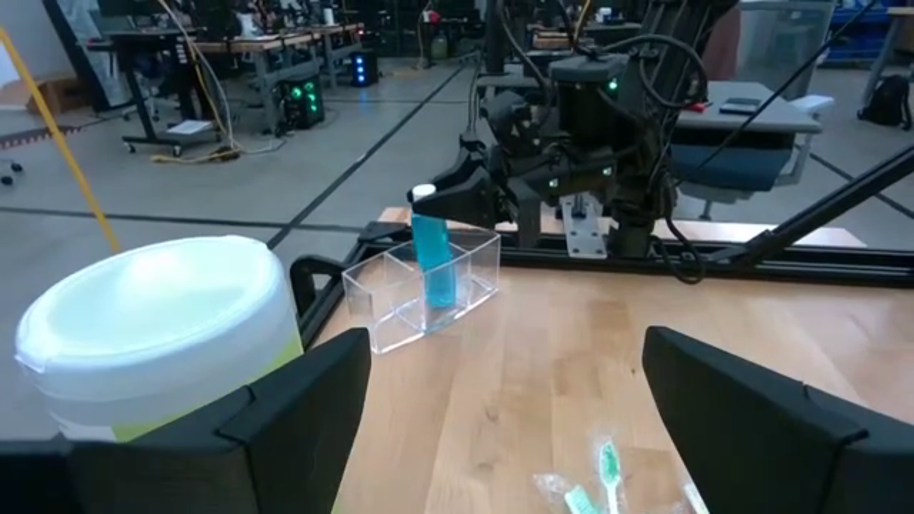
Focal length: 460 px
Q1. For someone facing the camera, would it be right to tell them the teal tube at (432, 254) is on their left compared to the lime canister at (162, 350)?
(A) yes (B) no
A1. A

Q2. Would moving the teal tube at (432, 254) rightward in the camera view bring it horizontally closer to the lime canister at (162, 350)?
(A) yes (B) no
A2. B

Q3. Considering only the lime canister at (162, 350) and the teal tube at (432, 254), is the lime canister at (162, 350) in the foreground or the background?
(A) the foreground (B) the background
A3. A

